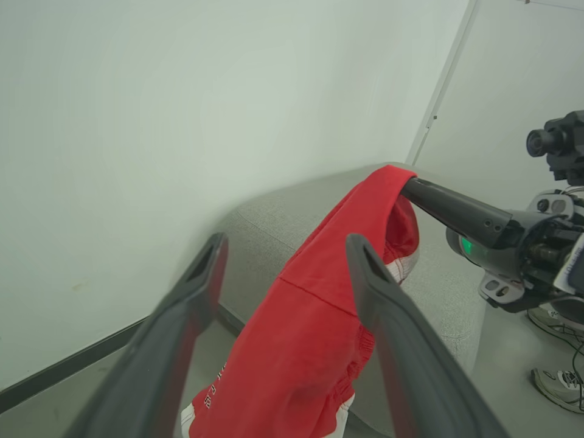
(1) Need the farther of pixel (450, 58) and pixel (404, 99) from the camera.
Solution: pixel (450, 58)
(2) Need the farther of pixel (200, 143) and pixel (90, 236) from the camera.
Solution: pixel (200, 143)
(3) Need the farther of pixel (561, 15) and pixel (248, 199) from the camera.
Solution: pixel (561, 15)
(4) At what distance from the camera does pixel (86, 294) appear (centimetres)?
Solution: 53.4 cm
